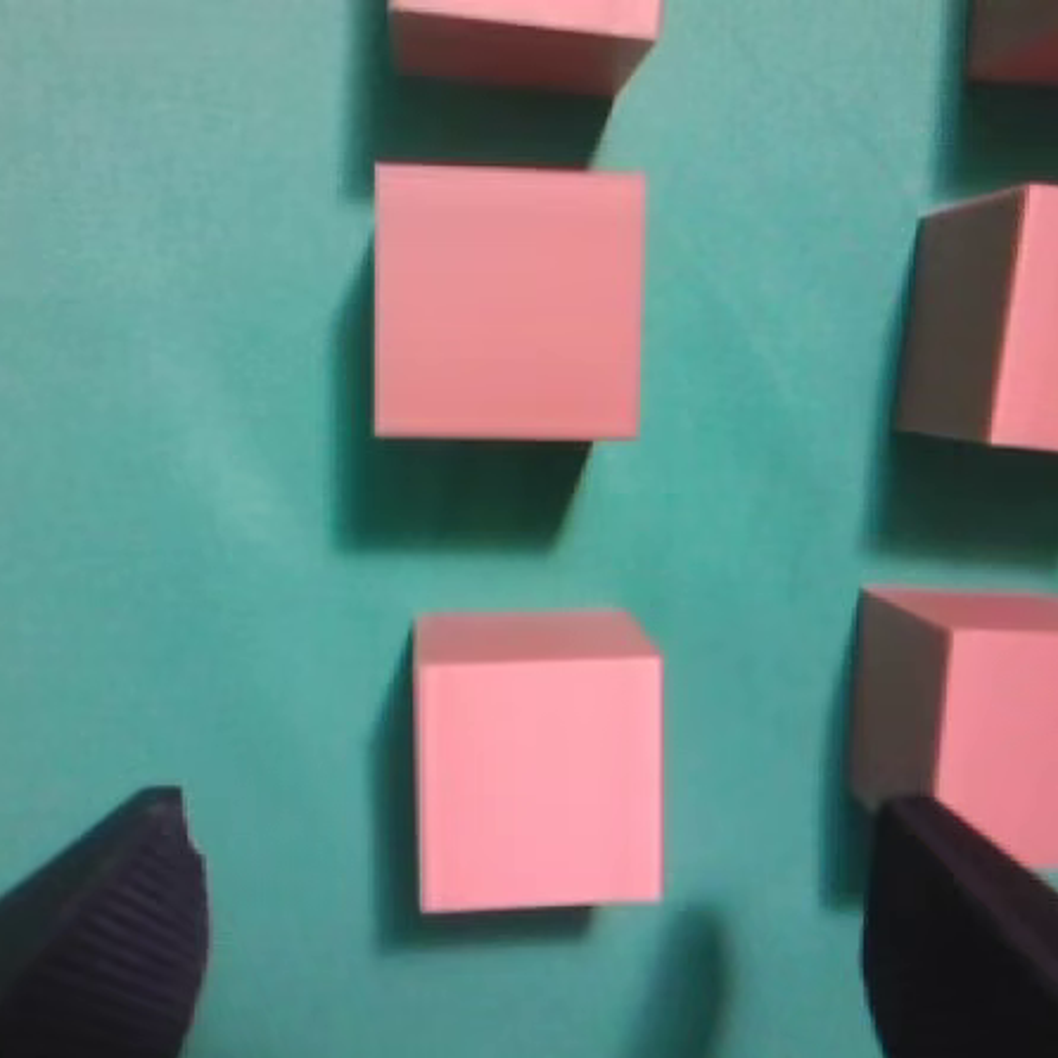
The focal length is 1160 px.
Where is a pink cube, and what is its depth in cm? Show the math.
Position in the image: (539, 705)
Edge pixels: (536, 615), (542, 905)
Size in pixels = sqrt((542 - 536)^2 + (905 - 615)^2) = 290 px
Real size: about 3.8 cm
Distance from the camera = focal length * real size / size in pixels = 1160 * 3.8 / 290 = 15.2 cm
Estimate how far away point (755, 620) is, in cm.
17.0
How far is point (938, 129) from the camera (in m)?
0.164
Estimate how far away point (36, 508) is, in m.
0.159
